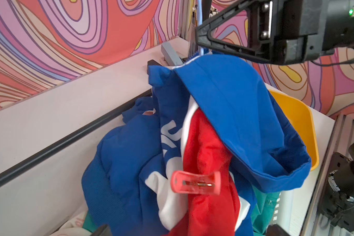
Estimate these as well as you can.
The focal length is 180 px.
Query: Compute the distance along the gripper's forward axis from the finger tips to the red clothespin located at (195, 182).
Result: About 1.5 in
